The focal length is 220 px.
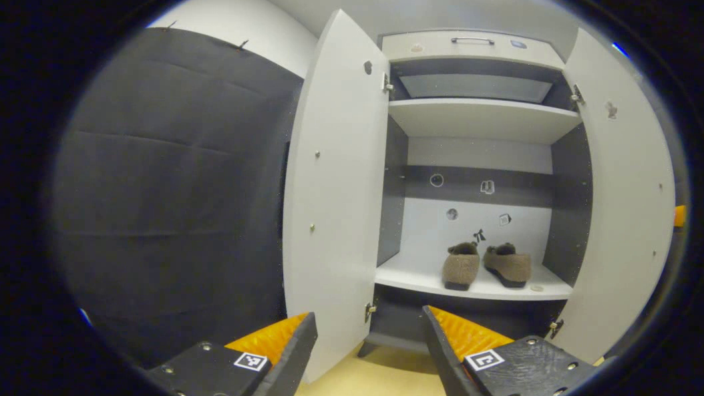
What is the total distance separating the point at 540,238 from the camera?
1.674 feet

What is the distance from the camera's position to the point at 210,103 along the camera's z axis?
2.464 feet

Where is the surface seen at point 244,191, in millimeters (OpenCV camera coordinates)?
(-540, -42, 980)

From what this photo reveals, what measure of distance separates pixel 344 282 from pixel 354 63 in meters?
0.478

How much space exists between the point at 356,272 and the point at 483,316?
508mm

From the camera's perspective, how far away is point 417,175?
2.369 feet

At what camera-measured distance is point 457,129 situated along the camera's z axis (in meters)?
0.603

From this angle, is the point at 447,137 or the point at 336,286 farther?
the point at 447,137

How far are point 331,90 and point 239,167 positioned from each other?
843mm

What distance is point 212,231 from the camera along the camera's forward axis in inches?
32.96

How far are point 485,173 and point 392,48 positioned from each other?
0.552 meters

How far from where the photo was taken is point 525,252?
1.750 ft

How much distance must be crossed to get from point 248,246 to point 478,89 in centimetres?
129.2

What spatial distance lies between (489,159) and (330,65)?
611 mm

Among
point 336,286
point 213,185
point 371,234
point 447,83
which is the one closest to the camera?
point 336,286

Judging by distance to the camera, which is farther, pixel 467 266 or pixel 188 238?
pixel 188 238

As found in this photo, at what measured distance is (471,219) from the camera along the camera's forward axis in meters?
0.637

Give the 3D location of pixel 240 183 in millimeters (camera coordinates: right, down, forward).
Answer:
(-554, -86, 959)

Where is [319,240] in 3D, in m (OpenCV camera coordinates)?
(-0.047, 0.070, 0.300)

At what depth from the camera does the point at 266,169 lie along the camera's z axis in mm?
1092

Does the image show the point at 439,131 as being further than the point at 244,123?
No

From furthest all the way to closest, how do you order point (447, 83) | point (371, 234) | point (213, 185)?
1. point (213, 185)
2. point (447, 83)
3. point (371, 234)

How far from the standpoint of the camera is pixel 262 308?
1.020m
